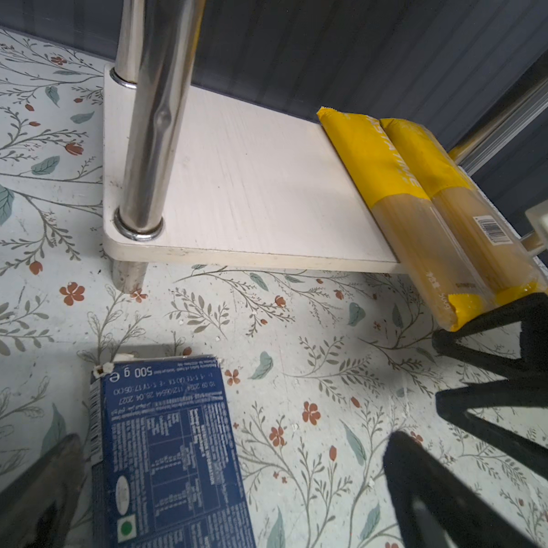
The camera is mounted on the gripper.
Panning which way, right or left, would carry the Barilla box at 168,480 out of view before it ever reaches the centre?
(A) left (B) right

B

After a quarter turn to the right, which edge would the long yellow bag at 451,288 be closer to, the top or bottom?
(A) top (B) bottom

B

